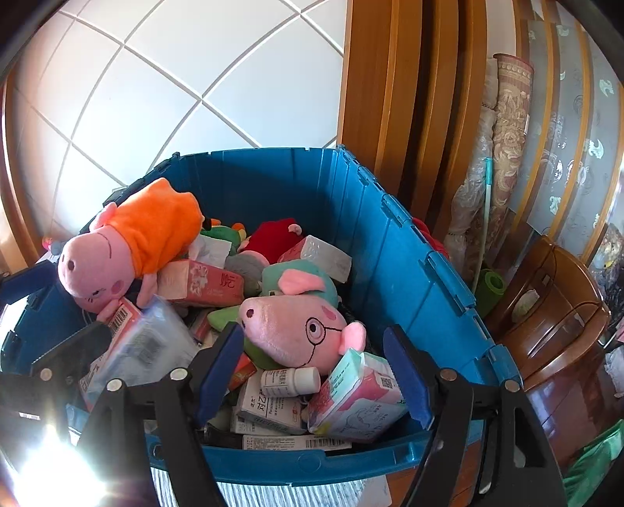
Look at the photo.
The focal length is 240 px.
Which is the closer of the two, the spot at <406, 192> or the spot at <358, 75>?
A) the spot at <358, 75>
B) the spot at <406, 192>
A
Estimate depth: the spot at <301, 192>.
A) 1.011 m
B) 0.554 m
B
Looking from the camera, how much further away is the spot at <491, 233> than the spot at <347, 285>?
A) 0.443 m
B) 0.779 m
A
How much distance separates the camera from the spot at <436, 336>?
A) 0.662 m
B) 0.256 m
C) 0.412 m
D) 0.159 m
D
